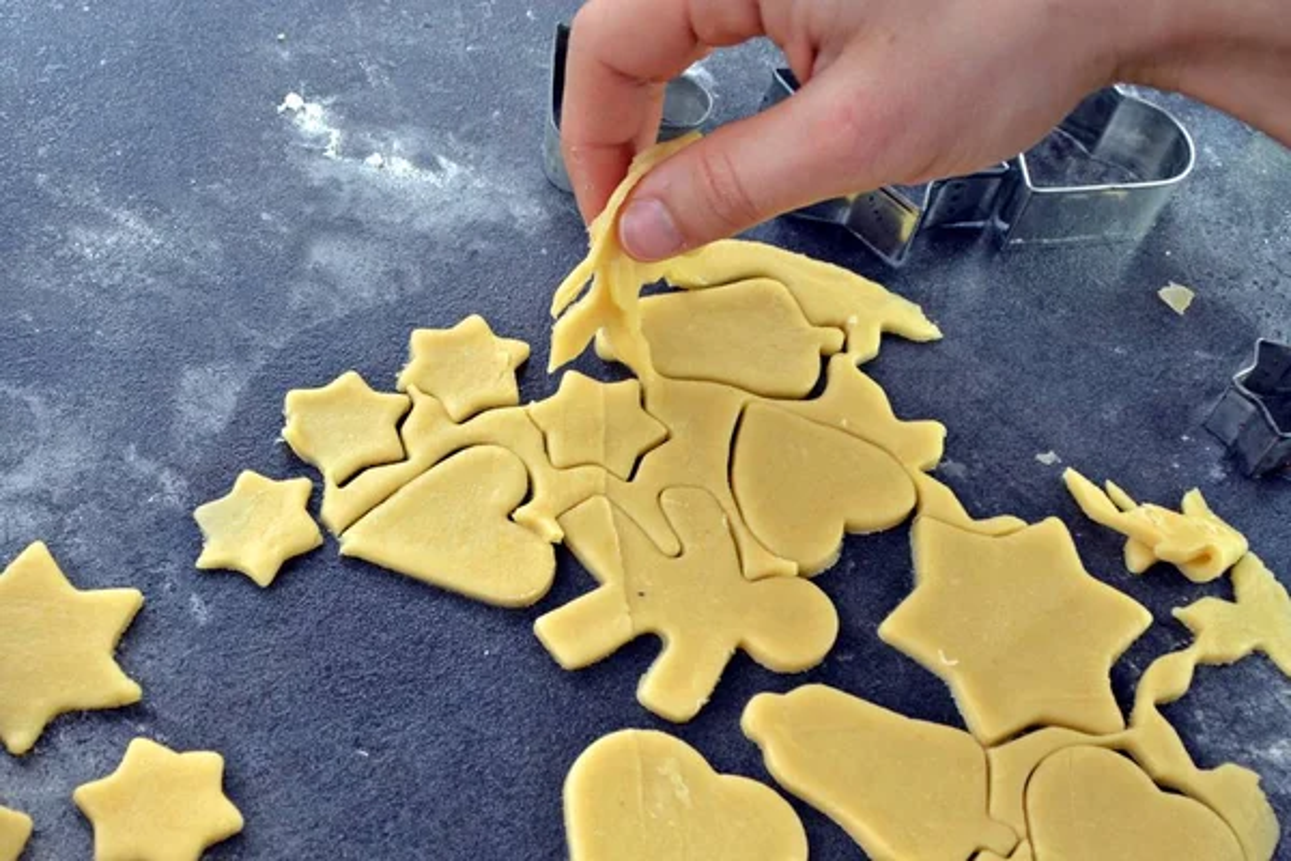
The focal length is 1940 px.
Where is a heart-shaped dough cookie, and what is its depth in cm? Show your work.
Location: (461, 530)
Edge pixels: (349, 528), (549, 545)
Size in the image = √((549 - 349)² + (545 - 528)²) = 201 px
Physical size ≈ 4.5 cm
Distance = focal length × physical size / size in the image = 1940 × 4.5 / 201 = 43.4 cm
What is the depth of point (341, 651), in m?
0.43
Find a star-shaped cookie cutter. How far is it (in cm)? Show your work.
Location: (1257, 412)
Edge pixels: (1249, 474), (1268, 341)
Size in the image = √((1268 - 1249)² + (474 - 341)²) = 134 px
Physical size ≈ 3.4 cm
Distance = focal length × physical size / size in the image = 1940 × 3.4 / 134 = 49.2 cm
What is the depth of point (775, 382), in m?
0.48
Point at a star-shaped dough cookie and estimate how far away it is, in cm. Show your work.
Location: (1014, 627)
Edge pixels: (915, 567), (1124, 720)
Size in the image = √((1124 - 915)² + (720 - 567)²) = 259 px
Physical size ≈ 5.8 cm
Distance = focal length × physical size / size in the image = 1940 × 5.8 / 259 = 43.4 cm
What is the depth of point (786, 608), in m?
0.44
